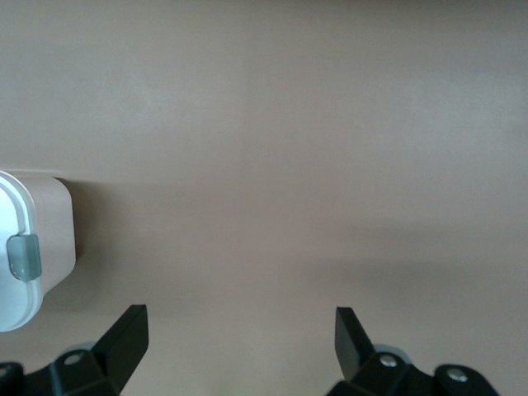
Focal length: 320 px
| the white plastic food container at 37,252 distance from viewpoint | 455 millimetres |
